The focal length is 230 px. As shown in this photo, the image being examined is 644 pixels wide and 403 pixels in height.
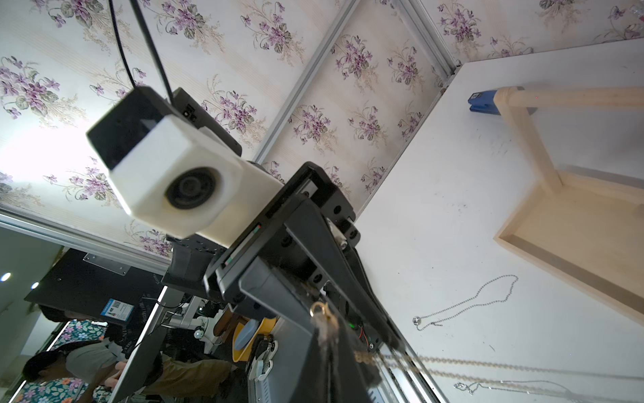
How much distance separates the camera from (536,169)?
1.208ft

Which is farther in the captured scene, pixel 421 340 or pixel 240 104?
pixel 240 104

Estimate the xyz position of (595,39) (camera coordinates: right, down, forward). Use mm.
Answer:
(580, -319, 470)

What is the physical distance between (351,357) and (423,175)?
66.2cm

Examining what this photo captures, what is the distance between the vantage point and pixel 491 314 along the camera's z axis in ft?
1.32

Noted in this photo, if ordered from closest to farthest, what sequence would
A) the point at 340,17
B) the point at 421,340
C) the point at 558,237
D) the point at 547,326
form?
the point at 547,326 < the point at 558,237 < the point at 421,340 < the point at 340,17

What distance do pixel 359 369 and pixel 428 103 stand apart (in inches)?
36.95

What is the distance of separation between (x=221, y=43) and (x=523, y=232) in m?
0.78

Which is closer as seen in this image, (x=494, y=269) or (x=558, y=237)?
(x=558, y=237)

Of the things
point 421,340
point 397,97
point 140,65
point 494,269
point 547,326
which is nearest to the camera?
point 547,326

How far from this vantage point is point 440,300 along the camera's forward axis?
47.7 centimetres

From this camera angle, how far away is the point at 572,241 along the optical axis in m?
0.36

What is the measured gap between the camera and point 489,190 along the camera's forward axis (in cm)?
49.8

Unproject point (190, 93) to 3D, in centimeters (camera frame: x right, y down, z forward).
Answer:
(-34.2, -26.1, 59.5)

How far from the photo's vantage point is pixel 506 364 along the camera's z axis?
36.1cm

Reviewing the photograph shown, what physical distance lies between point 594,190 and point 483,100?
0.982 ft

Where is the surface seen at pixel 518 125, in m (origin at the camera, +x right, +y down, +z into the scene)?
(0.273, -0.098, 0.310)

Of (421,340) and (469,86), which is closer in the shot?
(421,340)

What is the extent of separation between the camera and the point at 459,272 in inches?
18.59

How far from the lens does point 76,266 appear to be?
0.66 metres

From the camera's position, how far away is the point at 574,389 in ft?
0.99

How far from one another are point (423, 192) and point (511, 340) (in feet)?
1.17

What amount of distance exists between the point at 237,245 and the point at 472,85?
0.79 meters
